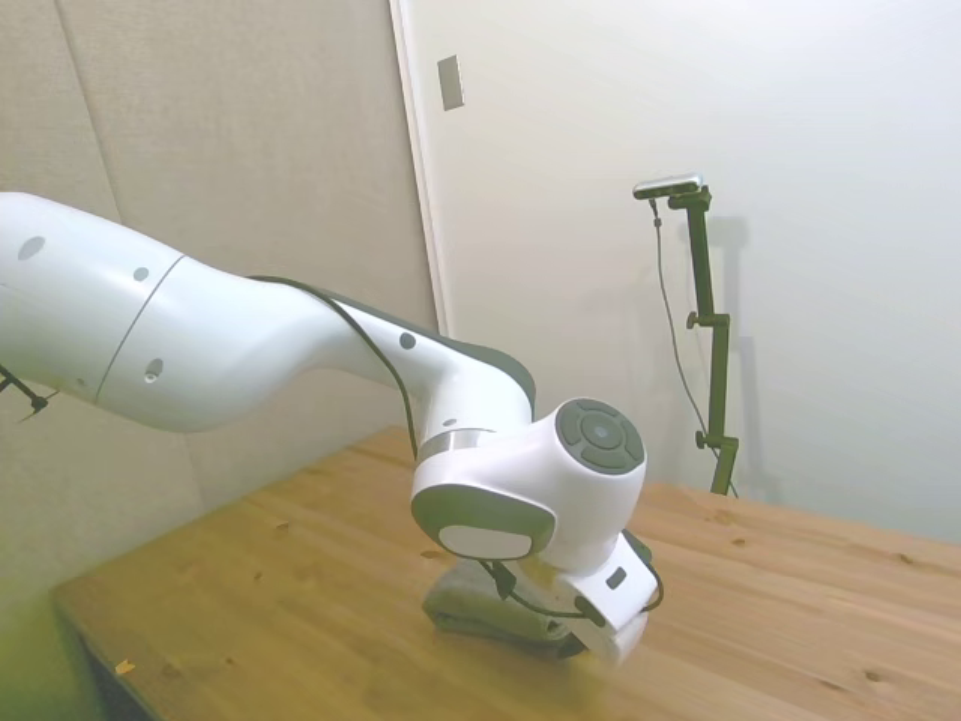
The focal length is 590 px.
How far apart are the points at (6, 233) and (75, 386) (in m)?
0.090
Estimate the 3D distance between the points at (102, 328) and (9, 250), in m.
0.060
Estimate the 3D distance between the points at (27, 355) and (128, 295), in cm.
6.2
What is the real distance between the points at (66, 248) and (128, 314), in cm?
4.8
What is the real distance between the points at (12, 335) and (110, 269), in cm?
6.0
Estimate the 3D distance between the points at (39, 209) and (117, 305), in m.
0.072
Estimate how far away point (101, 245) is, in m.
0.337
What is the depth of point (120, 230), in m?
0.355
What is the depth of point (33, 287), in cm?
31.6
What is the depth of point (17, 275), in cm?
31.4
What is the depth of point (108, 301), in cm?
32.8
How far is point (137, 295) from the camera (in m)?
0.335
